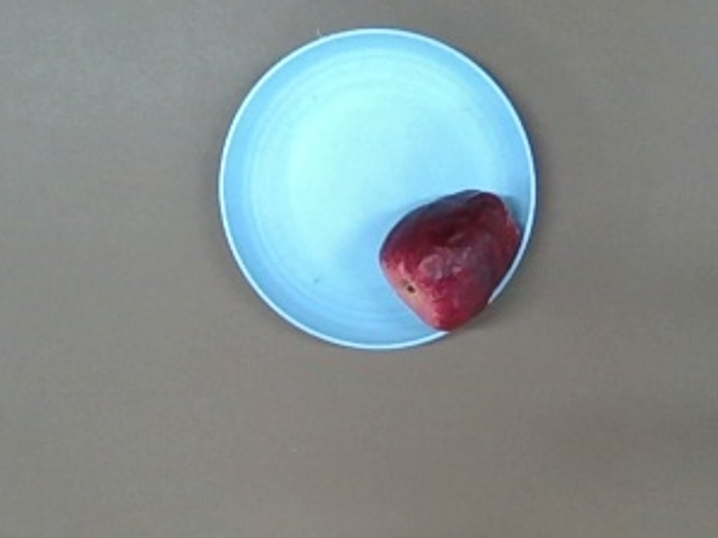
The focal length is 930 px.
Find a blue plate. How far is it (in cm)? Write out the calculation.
Pixel: (337, 166)
Edge pixels: (378, 30), (378, 349)
Apparent span = 349 - 30 = 319 px
True span: about 19.8 cm
Depth = focal length * true span / apparent span = 930 * 19.8 / 319 = 57.7 cm
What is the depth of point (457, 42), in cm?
58.1
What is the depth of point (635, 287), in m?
0.61
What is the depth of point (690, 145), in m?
0.59
